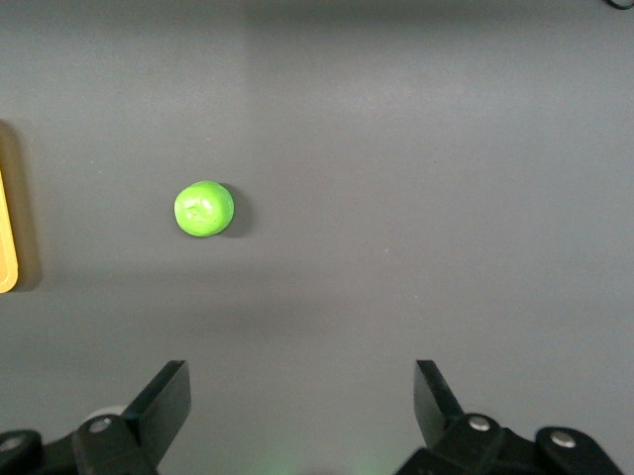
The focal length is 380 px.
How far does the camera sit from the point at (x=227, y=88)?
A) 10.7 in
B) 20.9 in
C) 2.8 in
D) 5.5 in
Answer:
B)
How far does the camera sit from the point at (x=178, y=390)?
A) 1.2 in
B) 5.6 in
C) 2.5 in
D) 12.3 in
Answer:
B)
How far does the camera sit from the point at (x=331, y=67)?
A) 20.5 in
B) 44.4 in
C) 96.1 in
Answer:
A)
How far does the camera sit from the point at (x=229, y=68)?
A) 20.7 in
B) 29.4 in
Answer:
A)
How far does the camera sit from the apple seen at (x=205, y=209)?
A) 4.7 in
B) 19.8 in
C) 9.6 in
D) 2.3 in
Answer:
B)
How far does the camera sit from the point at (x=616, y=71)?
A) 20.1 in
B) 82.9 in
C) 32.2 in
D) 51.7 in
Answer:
A)
